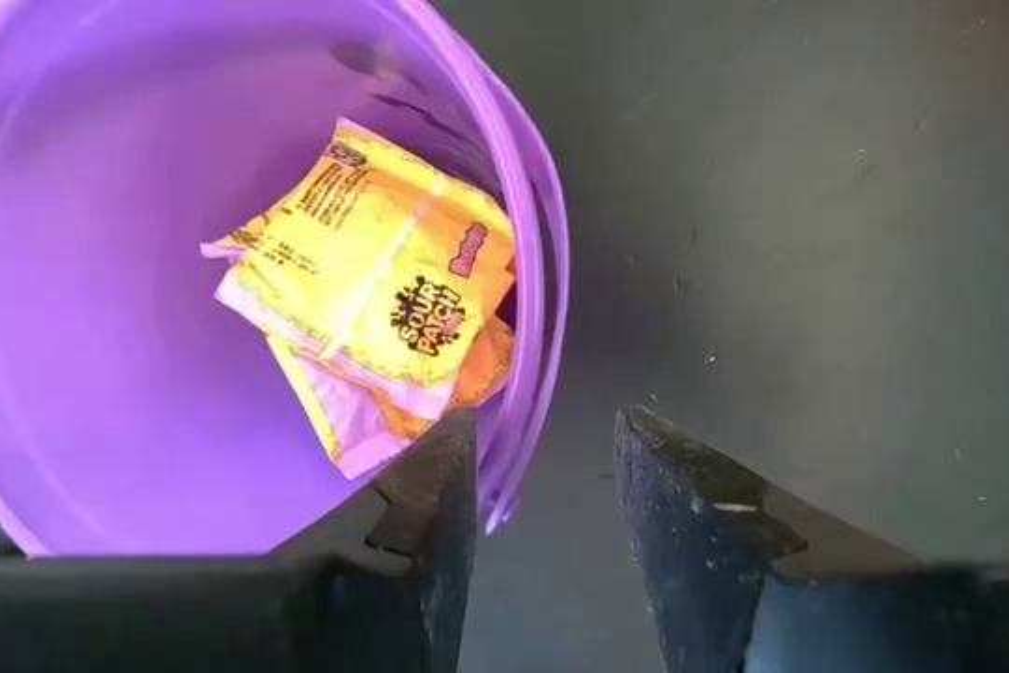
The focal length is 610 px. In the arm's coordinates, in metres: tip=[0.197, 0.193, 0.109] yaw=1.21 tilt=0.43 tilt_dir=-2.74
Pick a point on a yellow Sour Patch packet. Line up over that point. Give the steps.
Yellow Sour Patch packet: pixel (374, 260)
Where the gripper would land: (613, 371)
Error right in the picture ≈ -0.053 m
Error up in the picture ≈ 0.035 m
Picture right, in the arm's axes = (cos(yaw), sin(yaw)) = (cos(1.21), sin(1.21)) = (0.353, 0.936)
Picture up, in the arm's axes = (-sin(yaw), cos(yaw)) = (-0.936, 0.353)
Move = error right * picture right + error up * picture up = -0.053 * (0.353, 0.936) + 0.035 * (-0.936, 0.353) = (-0.051, -0.037) m
New position = tip + move = (0.197, 0.193) + (-0.051, -0.037) = (0.146, 0.156) m
Distance to move = sqrt((-0.051)^2 + (-0.037)^2) = 0.063 m
Lined up before the move (within 0.02 m)? 0.063 >= 0.02, so no
